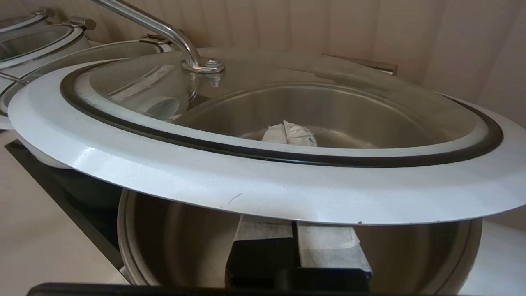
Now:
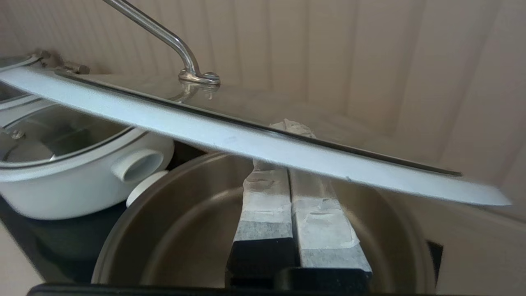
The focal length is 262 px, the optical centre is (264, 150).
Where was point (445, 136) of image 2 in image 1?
[488, 70]
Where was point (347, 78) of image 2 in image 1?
[376, 10]
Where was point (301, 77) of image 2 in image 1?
[323, 13]
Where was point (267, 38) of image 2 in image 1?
out of view
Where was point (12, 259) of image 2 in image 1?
[41, 206]
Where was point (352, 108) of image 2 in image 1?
[380, 45]
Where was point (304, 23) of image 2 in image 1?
out of view
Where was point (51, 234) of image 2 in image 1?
[74, 183]
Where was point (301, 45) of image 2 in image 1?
out of view
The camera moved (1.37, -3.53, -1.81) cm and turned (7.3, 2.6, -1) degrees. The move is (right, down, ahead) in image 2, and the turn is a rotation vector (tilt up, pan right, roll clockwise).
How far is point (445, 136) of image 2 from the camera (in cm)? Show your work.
Same point in image 1: (488, 70)
Lens distortion: too large to triangulate
Estimated depth ≈ 37.4 cm
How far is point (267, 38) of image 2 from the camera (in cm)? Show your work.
Same point in image 1: out of view, so can't triangulate
Estimated depth ≈ 45.6 cm
